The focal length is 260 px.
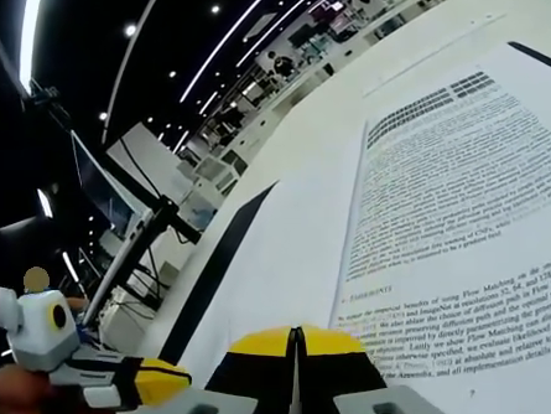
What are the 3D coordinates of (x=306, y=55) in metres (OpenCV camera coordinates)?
(0.620, -3.269, 4.933)

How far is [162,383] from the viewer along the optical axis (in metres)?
0.169

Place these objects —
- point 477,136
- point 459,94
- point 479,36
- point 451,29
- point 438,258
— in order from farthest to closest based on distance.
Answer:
point 451,29
point 479,36
point 459,94
point 477,136
point 438,258

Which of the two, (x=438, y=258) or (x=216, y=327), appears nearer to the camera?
(x=438, y=258)

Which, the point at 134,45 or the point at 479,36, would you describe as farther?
the point at 134,45

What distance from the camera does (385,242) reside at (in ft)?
0.414

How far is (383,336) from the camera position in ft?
0.290

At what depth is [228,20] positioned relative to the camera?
4.110 meters

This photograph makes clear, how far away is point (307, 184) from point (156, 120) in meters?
5.781

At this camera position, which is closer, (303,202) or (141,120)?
(303,202)

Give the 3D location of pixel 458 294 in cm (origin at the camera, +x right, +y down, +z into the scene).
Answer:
(6.6, 3.1, 7.4)

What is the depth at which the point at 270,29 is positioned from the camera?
5054mm

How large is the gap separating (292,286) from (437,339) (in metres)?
0.109

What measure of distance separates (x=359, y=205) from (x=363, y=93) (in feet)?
1.026

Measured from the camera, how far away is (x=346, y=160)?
0.243 meters

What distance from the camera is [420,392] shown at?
5.9 centimetres

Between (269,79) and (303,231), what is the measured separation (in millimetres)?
5769

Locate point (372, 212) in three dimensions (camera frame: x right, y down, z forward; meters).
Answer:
(0.059, 0.003, 0.154)

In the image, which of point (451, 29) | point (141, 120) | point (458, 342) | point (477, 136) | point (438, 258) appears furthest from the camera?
point (141, 120)

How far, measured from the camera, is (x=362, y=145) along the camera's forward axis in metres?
0.237

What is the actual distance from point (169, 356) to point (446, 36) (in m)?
0.618

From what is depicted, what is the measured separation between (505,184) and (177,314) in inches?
15.75

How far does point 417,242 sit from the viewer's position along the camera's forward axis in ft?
0.356
